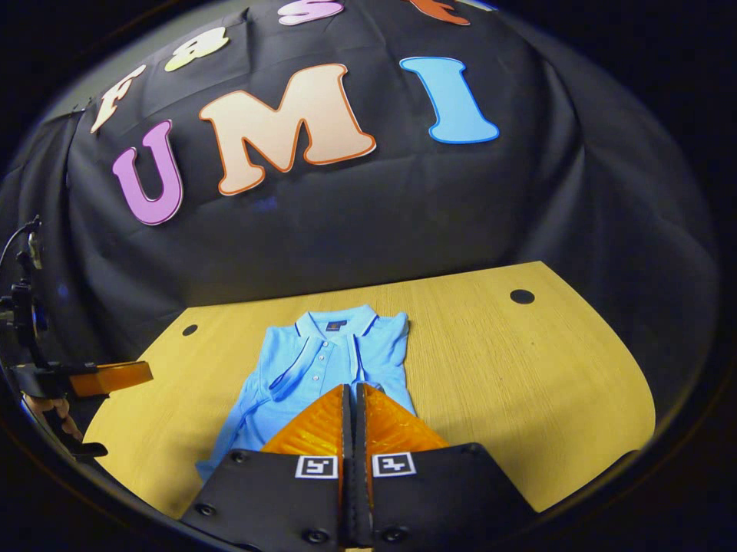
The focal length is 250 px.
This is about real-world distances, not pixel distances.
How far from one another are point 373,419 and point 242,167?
1.779 feet

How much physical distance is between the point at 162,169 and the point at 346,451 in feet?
2.27

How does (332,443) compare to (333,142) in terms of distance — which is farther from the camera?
(333,142)

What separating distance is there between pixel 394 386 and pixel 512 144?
0.62m

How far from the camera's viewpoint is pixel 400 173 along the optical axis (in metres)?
0.46

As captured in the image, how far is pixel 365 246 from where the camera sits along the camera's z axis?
0.55 m

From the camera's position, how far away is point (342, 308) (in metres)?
0.53

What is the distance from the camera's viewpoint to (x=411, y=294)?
53.6 cm

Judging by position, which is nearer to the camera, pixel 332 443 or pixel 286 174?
pixel 332 443

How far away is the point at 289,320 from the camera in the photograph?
519mm

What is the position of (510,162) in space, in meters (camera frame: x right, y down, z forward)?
(0.336, -0.299, 0.446)

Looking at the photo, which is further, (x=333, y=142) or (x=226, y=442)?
(x=333, y=142)

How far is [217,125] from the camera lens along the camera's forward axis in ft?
1.18

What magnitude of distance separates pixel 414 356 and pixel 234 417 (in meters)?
0.31

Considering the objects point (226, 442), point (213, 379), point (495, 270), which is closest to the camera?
point (226, 442)

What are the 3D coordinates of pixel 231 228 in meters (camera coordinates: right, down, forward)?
(-0.317, -0.130, 0.500)

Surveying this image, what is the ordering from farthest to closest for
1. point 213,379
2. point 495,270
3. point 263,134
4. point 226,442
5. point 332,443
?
point 495,270, point 263,134, point 213,379, point 226,442, point 332,443

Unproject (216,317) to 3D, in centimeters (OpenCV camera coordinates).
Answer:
(-41.4, 12.6, 56.9)

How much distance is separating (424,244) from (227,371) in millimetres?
515

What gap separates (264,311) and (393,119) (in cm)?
58.2

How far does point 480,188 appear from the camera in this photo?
48.0cm

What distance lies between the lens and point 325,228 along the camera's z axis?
517 mm

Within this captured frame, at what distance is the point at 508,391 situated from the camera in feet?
0.87
